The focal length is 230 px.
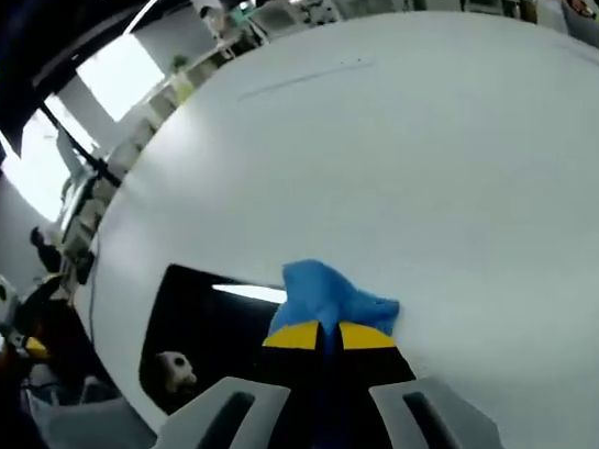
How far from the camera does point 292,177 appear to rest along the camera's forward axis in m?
0.23

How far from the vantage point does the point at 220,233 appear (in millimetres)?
231

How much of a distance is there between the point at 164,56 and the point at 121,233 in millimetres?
6060

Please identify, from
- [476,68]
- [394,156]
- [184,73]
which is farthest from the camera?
[184,73]

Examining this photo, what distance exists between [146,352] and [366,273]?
0.24 meters

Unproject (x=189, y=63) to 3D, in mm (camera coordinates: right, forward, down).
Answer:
(-2137, 3225, -2995)

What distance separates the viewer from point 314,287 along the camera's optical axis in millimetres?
119

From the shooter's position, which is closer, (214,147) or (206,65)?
(214,147)

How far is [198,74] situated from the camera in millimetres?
3079

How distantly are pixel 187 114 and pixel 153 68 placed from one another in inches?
214.95

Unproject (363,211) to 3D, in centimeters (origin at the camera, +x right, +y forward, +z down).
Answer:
(4.9, 17.5, -1.0)

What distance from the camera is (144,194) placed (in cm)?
40.3

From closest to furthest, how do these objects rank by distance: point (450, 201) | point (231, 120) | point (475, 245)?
point (475, 245), point (450, 201), point (231, 120)

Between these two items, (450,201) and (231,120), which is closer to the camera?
(450,201)

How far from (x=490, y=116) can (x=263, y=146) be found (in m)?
0.28

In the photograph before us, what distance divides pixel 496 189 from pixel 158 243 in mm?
381

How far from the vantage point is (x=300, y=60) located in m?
0.46

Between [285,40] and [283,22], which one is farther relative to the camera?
[283,22]

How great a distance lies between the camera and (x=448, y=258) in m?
0.13

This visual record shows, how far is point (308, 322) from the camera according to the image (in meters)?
0.11

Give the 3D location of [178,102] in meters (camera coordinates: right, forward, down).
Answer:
(-2.344, 3.542, -2.282)

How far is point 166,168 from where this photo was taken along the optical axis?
16.29 inches

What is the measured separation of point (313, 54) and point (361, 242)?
1.716 feet
